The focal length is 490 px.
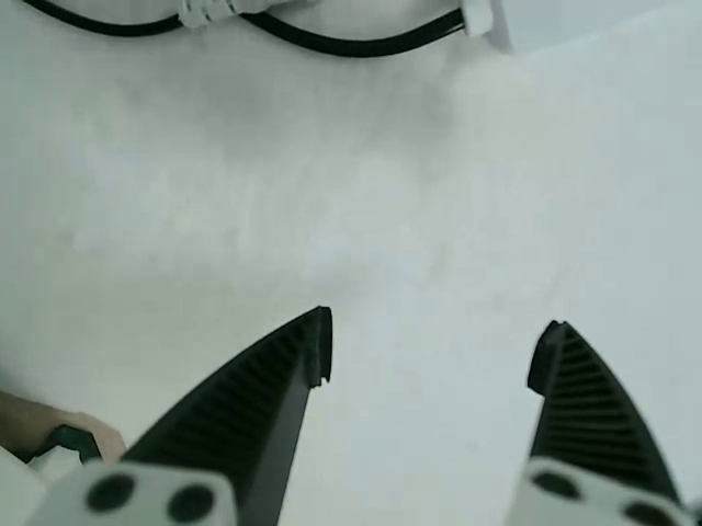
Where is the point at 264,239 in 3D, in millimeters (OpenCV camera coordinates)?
(-35, -9, 177)

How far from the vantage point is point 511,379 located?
0.207 metres

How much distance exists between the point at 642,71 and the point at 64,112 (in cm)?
18.2

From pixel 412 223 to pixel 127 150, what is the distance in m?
0.098

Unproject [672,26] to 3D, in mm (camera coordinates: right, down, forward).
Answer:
(95, -72, 150)

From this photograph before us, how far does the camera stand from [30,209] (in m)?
0.169

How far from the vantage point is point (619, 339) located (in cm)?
20.0

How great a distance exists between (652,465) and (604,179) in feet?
0.379

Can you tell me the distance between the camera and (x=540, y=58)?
0.153m

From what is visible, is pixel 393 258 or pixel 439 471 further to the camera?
pixel 439 471

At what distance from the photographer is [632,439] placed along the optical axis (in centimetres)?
8.4

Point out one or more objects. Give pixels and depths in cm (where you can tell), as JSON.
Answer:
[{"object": "black cable", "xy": [330, 42]}, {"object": "outlet block", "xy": [548, 16], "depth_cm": 13.2}]

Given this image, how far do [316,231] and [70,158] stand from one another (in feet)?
0.273

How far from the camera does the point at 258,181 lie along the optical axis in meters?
0.167

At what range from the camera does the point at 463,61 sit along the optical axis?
0.500 ft

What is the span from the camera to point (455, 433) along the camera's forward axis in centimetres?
21.9

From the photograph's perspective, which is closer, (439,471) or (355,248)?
(355,248)
